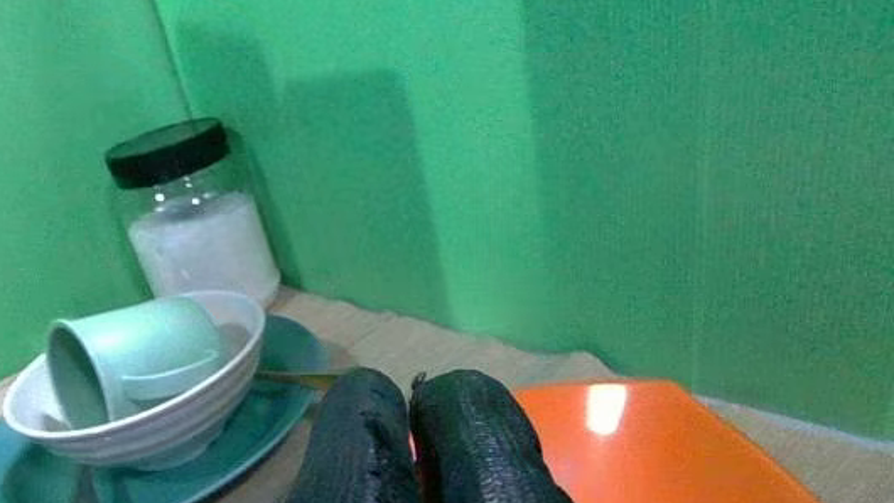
Estimate how far from the lens the mug is.
Approx. 34.8 cm.

length the mug please
Approx. 10.7 cm.

